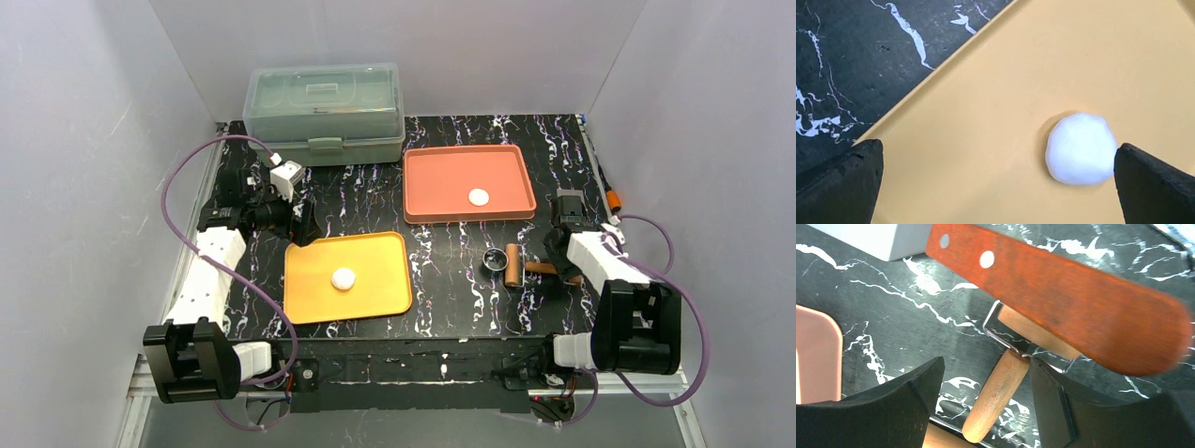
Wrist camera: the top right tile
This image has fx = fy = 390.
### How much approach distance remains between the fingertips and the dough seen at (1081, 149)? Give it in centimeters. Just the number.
7.6

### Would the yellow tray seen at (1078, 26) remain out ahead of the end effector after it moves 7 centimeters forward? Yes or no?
Yes

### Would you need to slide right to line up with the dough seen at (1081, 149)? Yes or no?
Yes

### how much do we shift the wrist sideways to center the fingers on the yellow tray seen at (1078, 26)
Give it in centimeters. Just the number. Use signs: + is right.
6.3

